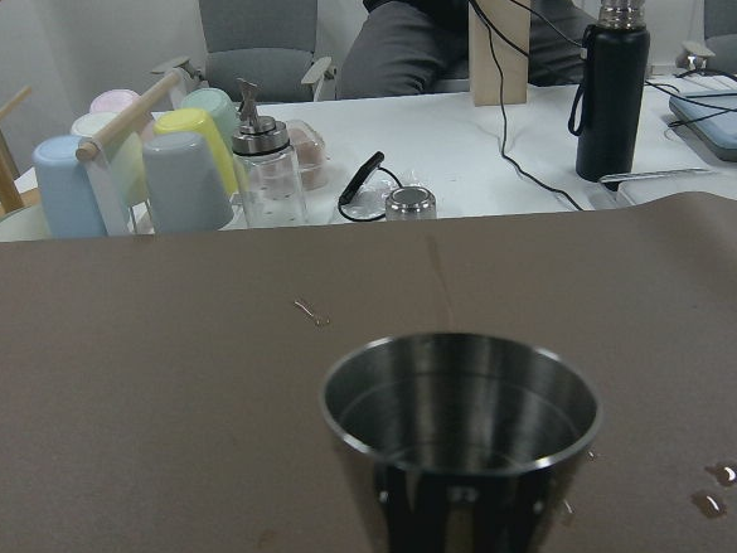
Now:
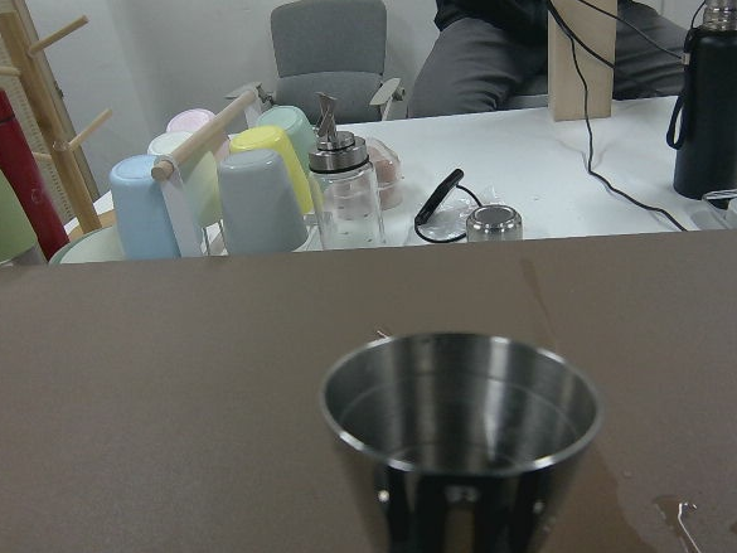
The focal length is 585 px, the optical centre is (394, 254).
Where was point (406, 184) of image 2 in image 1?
[332, 165]
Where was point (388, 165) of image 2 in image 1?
[314, 147]
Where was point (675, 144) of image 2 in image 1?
[576, 131]
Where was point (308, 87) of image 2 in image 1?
[237, 63]
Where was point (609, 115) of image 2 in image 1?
[524, 101]
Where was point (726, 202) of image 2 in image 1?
[617, 184]
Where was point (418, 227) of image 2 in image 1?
[342, 207]
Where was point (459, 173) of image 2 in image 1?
[380, 155]
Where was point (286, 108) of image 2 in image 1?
[211, 91]
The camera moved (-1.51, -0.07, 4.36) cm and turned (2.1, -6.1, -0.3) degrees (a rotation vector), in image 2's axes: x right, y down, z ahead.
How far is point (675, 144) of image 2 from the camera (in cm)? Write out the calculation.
In image 1: (576, 131)
Lens distortion: small
Without the rotation = (576, 131) rotated by (-2.1, 6.1, 0.3) degrees = (646, 150)
Shift in x = 646 - 675 = -29 px
Pixels from centre = 646 - 394 = 252 px
Depth = (focal length * move right - pixels from centre * move ahead) / shift = (585 * (-1.51) - 252 * 4.36) / (-29) = (-883.35 - 1098.72) / (-29) = -1982.07 / (-29) = 68.3 cm
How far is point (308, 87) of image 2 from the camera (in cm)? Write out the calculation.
In image 1: (237, 63)
Lens distortion: small
Without the rotation = (237, 63) rotated by (-2.1, 6.1, 0.3) degrees = (304, 90)
Shift in x = 304 - 308 = -4 px, too small to triangulate
Estimated depth ≈ 207.9 cm
